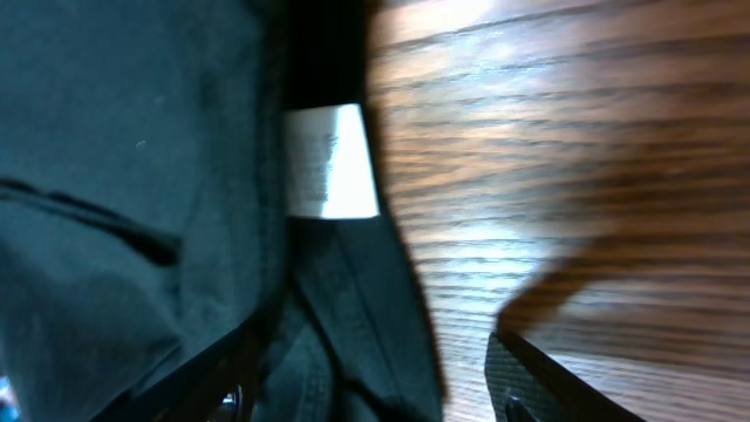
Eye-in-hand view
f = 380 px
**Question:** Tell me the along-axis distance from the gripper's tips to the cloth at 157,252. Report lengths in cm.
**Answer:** 4 centimetres

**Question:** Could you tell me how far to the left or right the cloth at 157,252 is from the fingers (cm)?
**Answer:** 7 centimetres left

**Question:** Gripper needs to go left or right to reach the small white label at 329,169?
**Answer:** left

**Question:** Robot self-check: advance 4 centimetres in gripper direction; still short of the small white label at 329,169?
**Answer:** no

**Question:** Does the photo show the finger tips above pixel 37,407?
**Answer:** yes

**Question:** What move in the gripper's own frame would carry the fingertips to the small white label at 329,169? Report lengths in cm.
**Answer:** 1 centimetre left / 4 centimetres up / 2 centimetres forward

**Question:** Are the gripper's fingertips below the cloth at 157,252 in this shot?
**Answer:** yes

